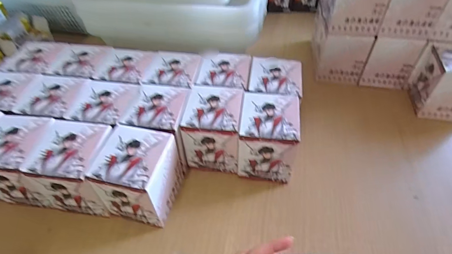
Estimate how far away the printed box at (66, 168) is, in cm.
40.8
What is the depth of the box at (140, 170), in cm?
40.2
